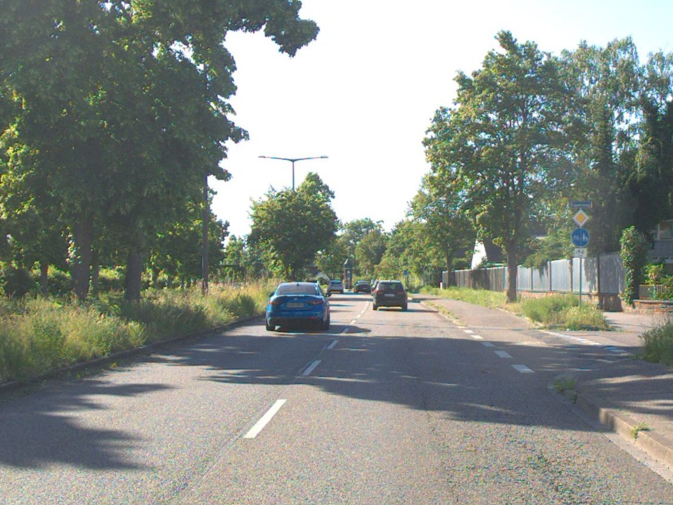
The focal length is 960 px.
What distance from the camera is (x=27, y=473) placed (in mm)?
8181

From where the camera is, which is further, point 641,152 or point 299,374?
point 641,152

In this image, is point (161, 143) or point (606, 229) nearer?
point (161, 143)

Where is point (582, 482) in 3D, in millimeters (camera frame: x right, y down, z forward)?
(1939, 1722, 7414)

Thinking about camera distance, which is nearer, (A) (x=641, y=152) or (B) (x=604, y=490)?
(B) (x=604, y=490)

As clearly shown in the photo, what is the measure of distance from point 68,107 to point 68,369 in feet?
27.2

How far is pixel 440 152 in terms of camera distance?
41.0m

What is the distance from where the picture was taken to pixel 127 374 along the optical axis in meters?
16.9

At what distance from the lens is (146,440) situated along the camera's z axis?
9665mm

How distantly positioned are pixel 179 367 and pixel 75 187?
5.46 metres

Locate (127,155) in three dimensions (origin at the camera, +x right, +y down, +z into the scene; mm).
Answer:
(-4678, -2077, 22080)

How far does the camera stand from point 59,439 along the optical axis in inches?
395

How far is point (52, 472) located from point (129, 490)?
3.62ft

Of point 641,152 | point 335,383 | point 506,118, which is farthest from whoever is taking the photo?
point 641,152

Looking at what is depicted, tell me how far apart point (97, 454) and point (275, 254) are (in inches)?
2784

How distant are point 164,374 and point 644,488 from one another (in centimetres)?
1098

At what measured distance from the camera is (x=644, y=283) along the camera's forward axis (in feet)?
111

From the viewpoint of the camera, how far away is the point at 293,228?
260ft

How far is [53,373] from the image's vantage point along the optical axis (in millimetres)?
14542

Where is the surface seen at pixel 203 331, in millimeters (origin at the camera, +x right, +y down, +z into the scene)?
(-3672, 2088, 26991)

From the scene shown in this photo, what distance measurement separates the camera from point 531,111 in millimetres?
45209

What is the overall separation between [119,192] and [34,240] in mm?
31348

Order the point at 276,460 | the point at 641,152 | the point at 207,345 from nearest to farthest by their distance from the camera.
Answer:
the point at 276,460 < the point at 207,345 < the point at 641,152
